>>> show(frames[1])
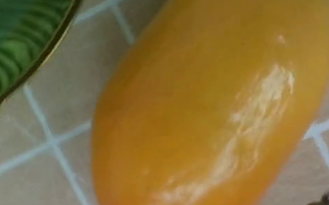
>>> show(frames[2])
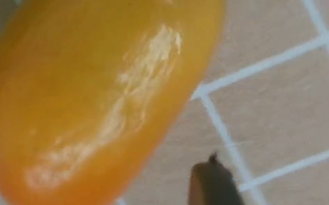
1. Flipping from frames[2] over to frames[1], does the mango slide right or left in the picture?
Right.
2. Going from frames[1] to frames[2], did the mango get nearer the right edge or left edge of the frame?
Left edge.
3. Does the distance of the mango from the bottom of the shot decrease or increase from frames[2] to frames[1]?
Decrease.
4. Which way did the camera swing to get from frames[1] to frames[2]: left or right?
Right.
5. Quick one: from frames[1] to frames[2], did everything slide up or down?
Up.
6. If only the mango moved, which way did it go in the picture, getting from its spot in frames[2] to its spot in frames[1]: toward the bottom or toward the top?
Toward the bottom.
